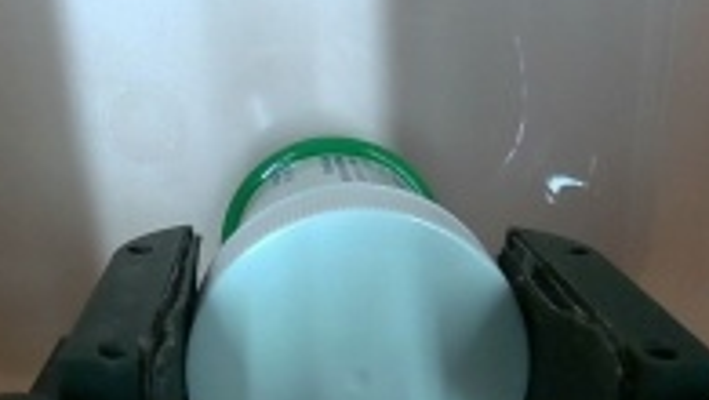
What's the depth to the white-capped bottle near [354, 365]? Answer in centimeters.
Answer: Approximately 8.4 cm
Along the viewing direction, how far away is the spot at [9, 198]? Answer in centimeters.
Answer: Approximately 14.0 cm
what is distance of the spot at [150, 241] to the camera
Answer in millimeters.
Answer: Approximately 96 mm
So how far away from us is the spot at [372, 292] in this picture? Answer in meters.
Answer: Approximately 0.082 m
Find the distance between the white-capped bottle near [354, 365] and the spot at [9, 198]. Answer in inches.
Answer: Approximately 3.4 in
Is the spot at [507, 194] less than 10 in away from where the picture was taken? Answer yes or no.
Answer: Yes
